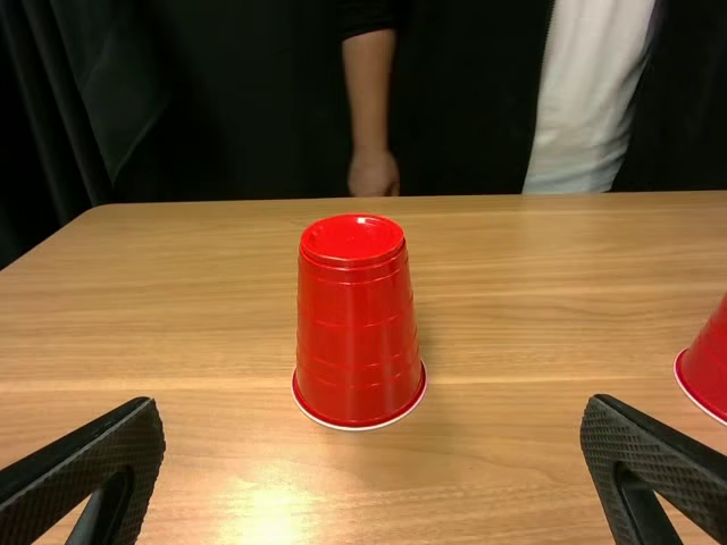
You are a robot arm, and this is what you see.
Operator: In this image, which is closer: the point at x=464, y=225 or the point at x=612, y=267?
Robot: the point at x=612, y=267
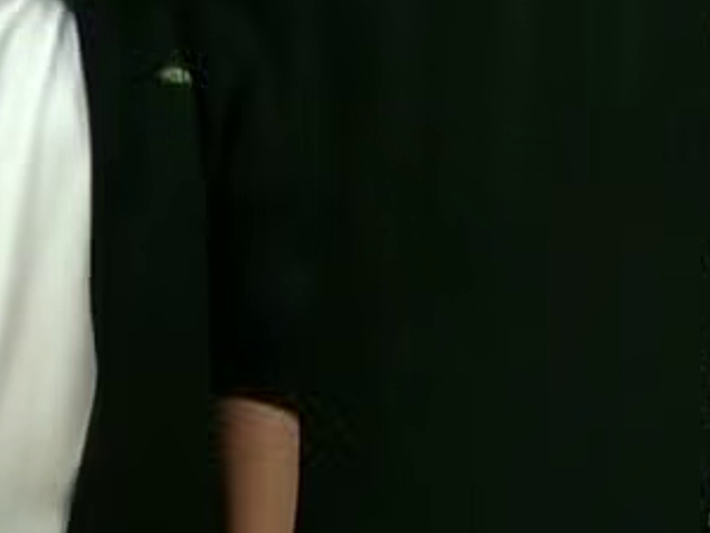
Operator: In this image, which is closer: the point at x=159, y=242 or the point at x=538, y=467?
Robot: the point at x=159, y=242
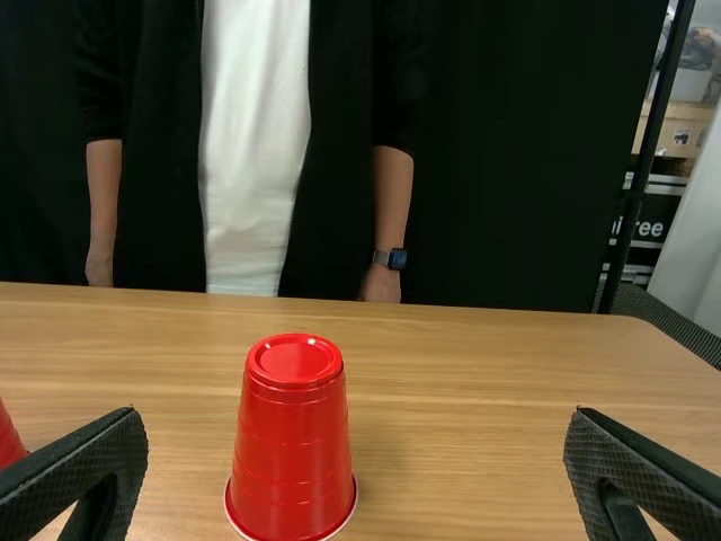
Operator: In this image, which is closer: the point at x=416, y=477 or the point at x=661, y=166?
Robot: the point at x=416, y=477
